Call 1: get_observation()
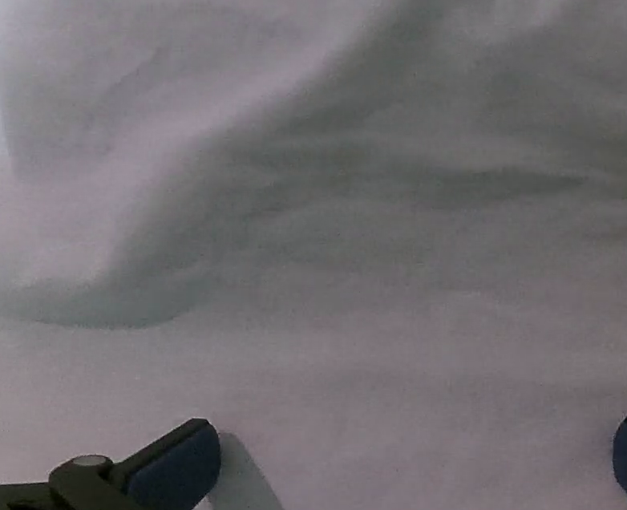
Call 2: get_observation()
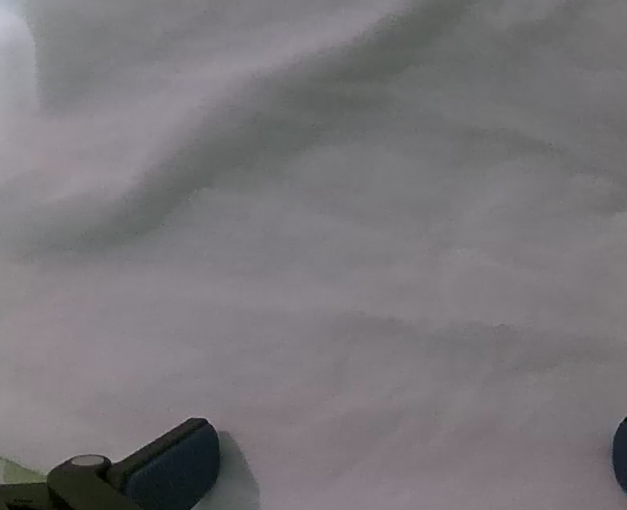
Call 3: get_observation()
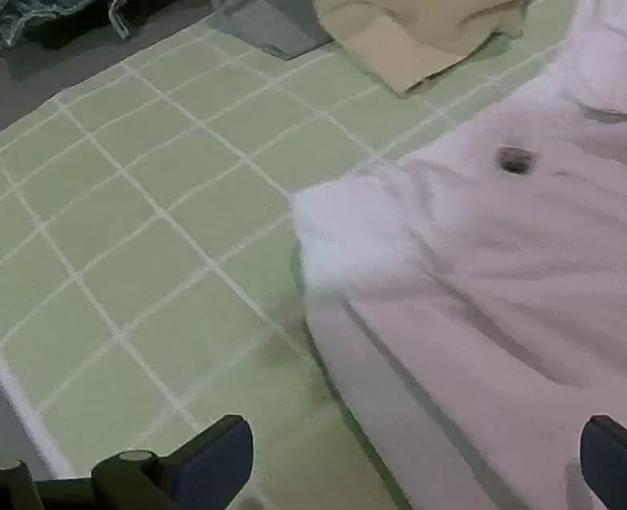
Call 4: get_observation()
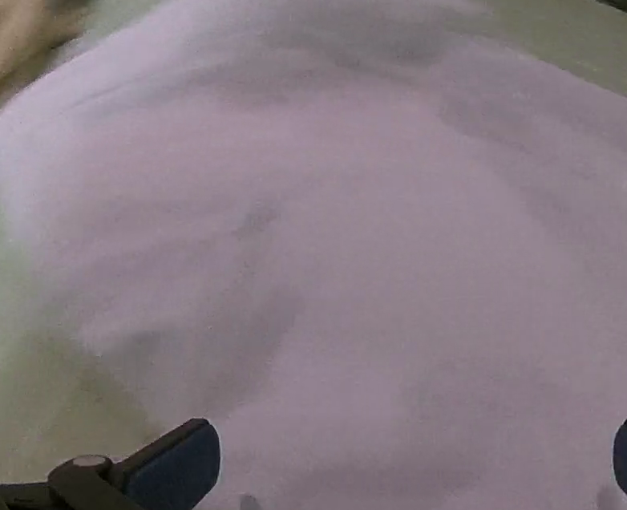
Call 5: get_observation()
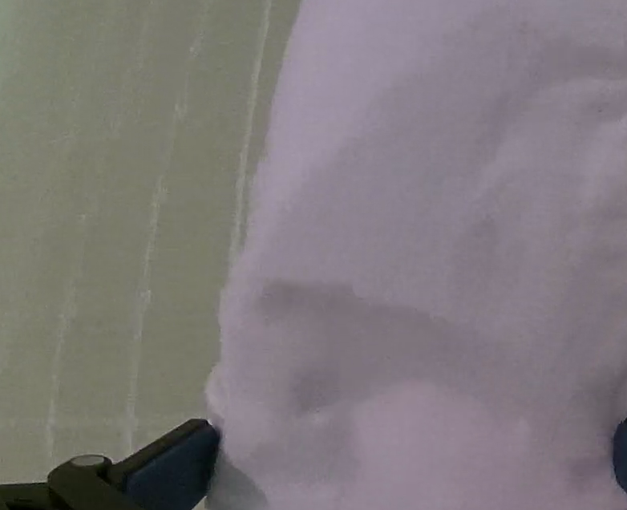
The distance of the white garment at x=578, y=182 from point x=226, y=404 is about 10.5 cm.
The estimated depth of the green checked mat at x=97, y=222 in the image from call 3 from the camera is 26.3 cm.
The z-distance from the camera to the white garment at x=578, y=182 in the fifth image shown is 13.8 cm.
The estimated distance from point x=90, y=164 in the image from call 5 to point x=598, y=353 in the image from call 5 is 22.4 cm.
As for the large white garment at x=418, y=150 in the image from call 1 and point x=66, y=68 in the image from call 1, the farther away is point x=66, y=68 in the image from call 1.
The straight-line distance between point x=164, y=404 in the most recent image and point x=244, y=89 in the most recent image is 13.8 cm.
